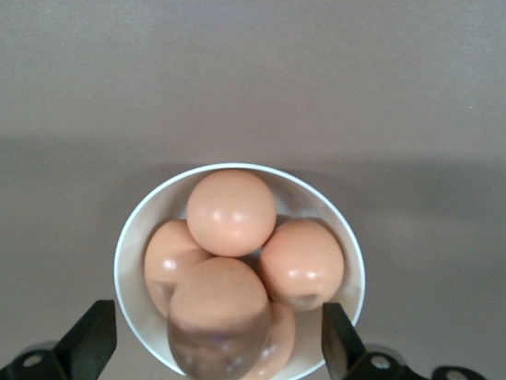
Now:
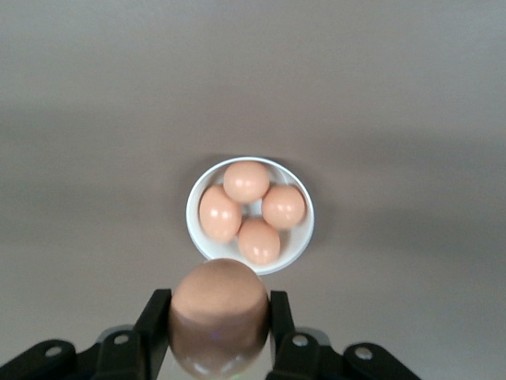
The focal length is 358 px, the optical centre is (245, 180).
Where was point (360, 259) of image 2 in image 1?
[436, 347]
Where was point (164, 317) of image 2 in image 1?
on the gripper
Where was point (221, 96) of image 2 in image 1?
[184, 56]
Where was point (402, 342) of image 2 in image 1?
out of view
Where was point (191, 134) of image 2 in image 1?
[131, 128]
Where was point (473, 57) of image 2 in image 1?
out of view
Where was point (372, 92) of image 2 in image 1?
[465, 42]
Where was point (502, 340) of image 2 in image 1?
out of view
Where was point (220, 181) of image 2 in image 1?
[183, 212]
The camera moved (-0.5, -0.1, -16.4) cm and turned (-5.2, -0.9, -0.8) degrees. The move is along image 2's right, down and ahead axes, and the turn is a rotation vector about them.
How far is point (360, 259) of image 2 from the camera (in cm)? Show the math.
Same point in image 1: (436, 347)
Lens distortion: small
Without the rotation = (436, 347) rotated by (5.2, 0.9, 0.8) degrees = (434, 313)
Shift in x = 434 - 360 = 74 px
Pixels from centre = 434 - 245 = 189 px
Depth = (focal length × move right - pixels from centre × move ahead) / shift = (358 × (-0.5) - 189 × (-16.4)) / 74 = (-179 - (-3099.6)) / 74 = 2920.6 / 74 = 39.5 cm
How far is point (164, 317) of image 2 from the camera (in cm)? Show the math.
Same point in image 1: it moves with the camera, so can't triangulate
Depth ≈ 14.4 cm
